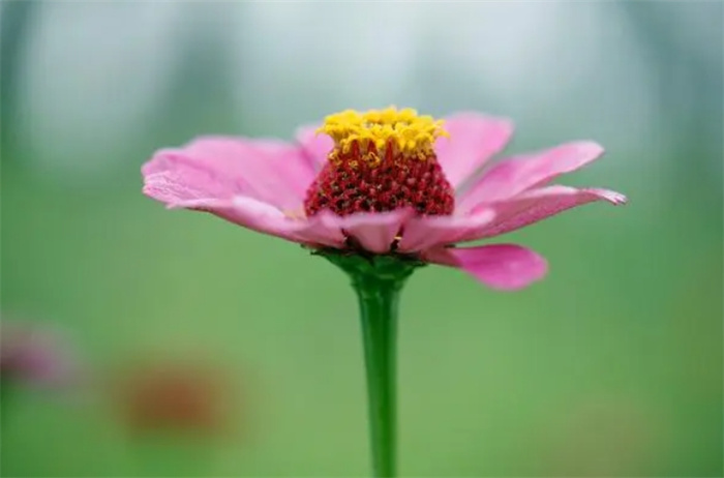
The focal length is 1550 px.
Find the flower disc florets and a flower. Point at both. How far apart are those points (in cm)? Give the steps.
Flower disc florets: at (381, 165), depth ≈ 19.6 cm
Flower: at (386, 186), depth ≈ 19.5 cm
Difference across the image ≈ 0.3 cm
Depth difference = 19.6 - 19.5 = 0.1 cm
Total distance = √(difference across the image² + depth difference²) = √(0.3² + 0.1²) = 0.3 cm
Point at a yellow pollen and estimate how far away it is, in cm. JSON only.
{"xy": [383, 132], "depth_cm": 19.7}
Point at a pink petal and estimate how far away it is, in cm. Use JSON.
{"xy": [229, 172], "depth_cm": 20.6}
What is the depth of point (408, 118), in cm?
20.2
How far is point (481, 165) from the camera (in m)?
0.22
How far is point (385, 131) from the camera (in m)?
0.20
